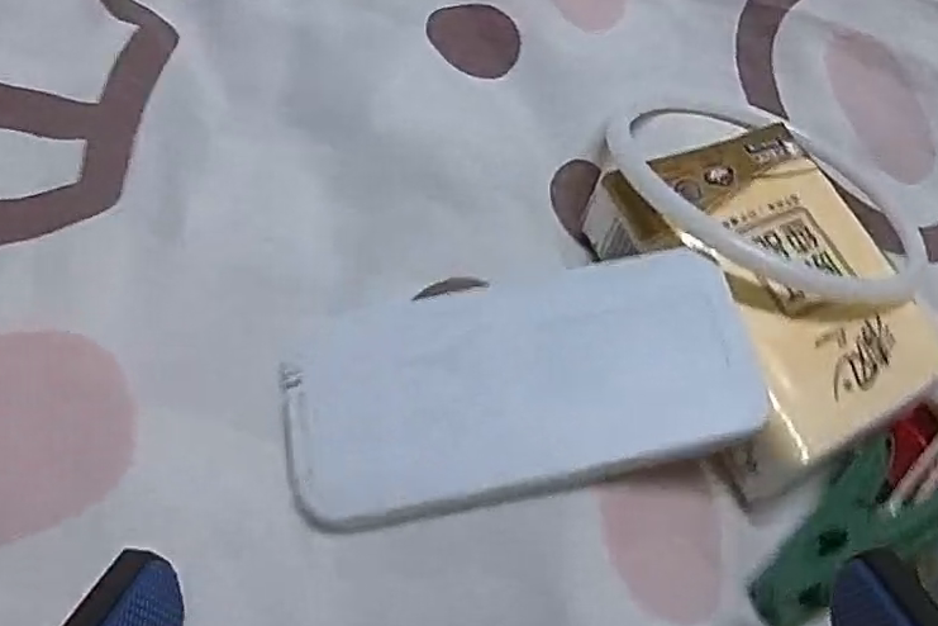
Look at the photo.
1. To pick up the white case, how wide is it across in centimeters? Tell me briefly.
Roughly 3.8cm.
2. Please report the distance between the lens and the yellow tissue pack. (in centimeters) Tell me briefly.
14.3cm, roughly.
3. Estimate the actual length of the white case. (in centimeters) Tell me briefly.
Around 8.4cm long.
